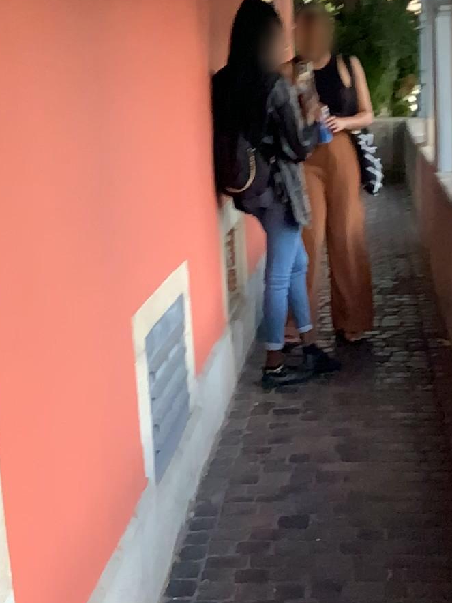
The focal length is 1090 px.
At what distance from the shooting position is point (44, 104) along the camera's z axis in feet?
6.75

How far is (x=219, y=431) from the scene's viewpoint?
4.14m

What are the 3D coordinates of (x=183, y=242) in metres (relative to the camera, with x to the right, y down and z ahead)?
(-0.14, -0.19, 3.54)

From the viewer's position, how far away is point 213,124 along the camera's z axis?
4.29 meters

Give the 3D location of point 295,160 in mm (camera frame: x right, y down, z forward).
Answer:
(291, -590, 4552)

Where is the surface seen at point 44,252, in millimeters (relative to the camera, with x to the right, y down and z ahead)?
(-336, -91, 2048)

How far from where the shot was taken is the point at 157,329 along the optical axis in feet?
10.2

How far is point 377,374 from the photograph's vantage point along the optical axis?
4.70 meters

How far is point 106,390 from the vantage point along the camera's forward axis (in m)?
2.47

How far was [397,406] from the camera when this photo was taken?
169 inches

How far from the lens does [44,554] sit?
202 cm

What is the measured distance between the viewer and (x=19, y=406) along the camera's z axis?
188 centimetres
